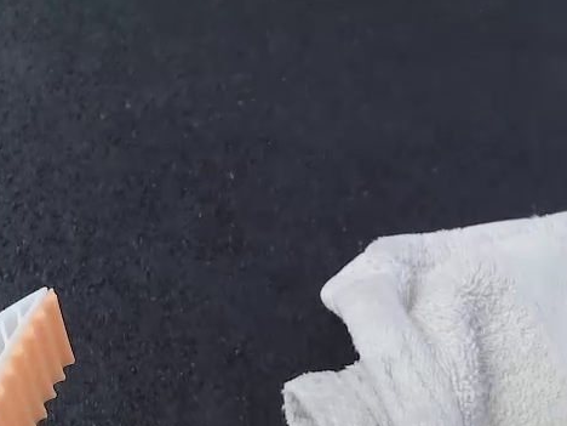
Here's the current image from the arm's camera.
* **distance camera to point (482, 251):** 21 cm.
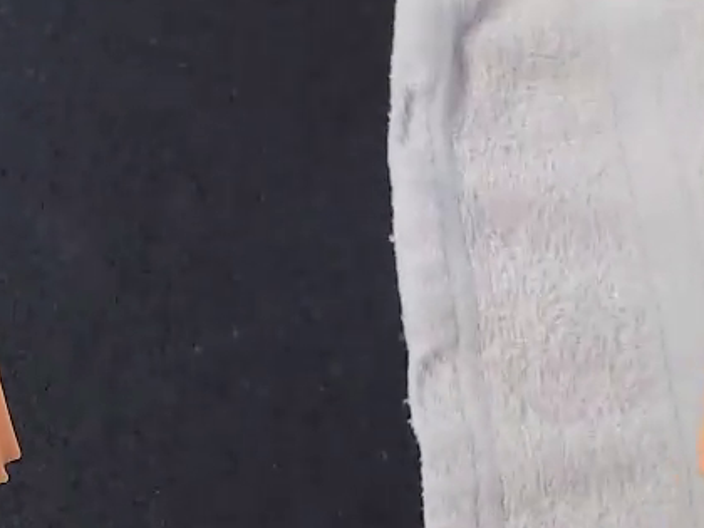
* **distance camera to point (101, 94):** 25 cm.
